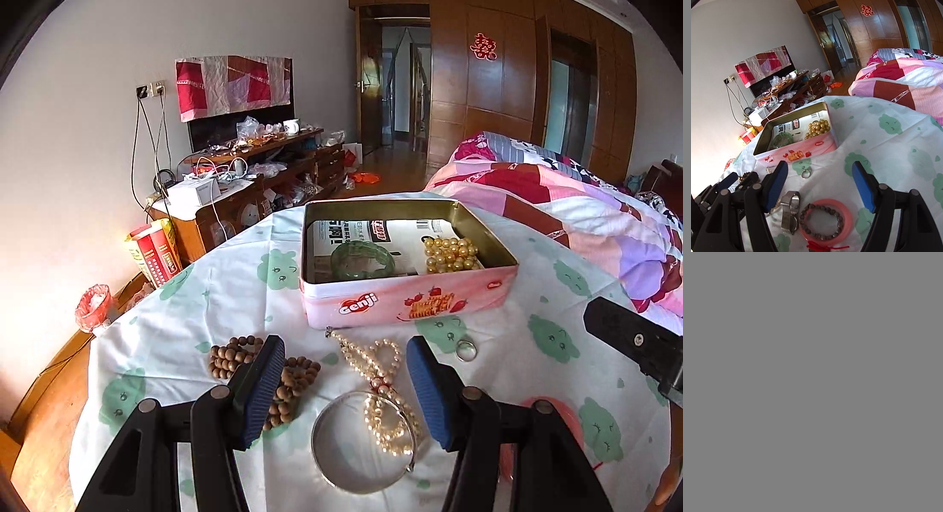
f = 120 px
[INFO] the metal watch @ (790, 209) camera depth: 0.142 meters
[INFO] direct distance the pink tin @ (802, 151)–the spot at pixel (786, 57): 1.897 meters
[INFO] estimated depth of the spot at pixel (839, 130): 0.278 meters
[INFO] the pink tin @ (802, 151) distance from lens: 0.234 meters
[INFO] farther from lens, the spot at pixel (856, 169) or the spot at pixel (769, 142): The spot at pixel (769, 142)
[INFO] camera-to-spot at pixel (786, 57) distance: 1.654 meters
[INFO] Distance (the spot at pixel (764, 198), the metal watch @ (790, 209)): 0.110 meters
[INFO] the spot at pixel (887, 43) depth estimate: 1.827 meters
